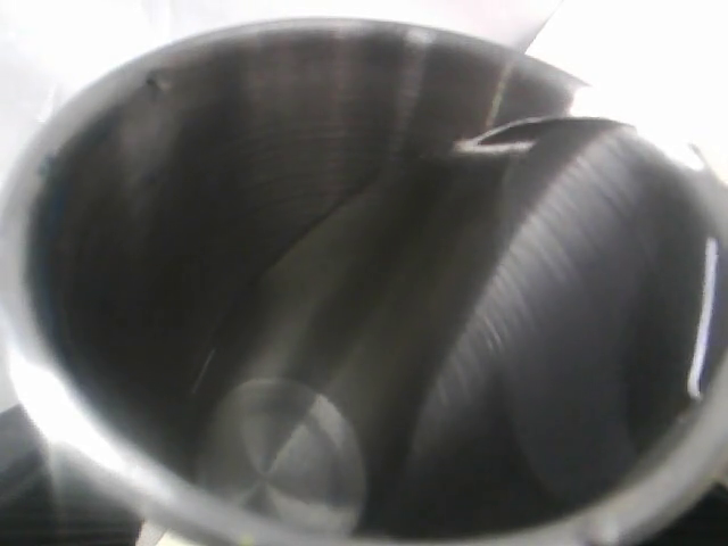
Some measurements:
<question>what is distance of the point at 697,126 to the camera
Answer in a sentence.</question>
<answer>The z-distance from the camera to the point at 697,126 is 13.7 inches.</answer>
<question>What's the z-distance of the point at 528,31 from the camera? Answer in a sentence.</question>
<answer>The image puts the point at 528,31 at a depth of 20.7 inches.</answer>
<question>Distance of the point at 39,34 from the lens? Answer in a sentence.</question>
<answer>The depth of the point at 39,34 is 13.8 inches.</answer>
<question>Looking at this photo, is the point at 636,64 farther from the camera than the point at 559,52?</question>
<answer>No</answer>
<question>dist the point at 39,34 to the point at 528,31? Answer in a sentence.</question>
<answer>Going straight from the point at 39,34 to the point at 528,31 covers 15.8 inches.</answer>
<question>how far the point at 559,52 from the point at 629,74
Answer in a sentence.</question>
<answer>The vector from the point at 559,52 to the point at 629,74 has a length of 3.5 inches.</answer>
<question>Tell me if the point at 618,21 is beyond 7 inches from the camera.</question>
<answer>Yes</answer>
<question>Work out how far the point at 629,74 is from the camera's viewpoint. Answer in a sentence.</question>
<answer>The point at 629,74 sits 16.3 inches from the camera.</answer>
